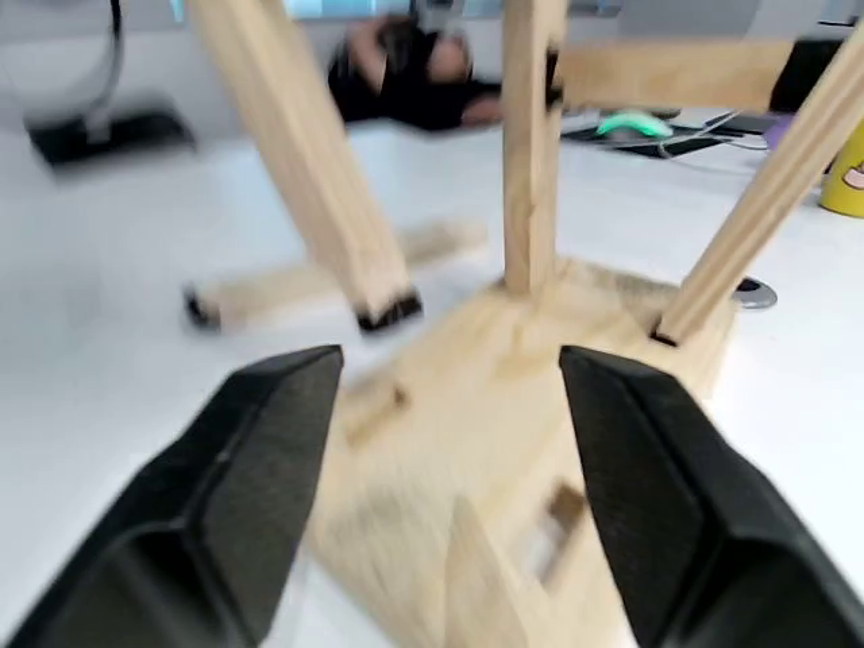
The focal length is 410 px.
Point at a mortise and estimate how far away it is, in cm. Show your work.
Position in the image: (559, 520)
Endpoints: (531, 575), (574, 490)
Span in the image = √((574 − 531)² + (575 − 490)²) = 95 px
Real span ≈ 3.3 cm
Distance = focal length × real span ÷ span in the image = 410 × 3.3 ÷ 95 = 14.2 cm
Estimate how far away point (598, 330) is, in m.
0.226
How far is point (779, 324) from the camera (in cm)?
25.8
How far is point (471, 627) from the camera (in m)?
0.116
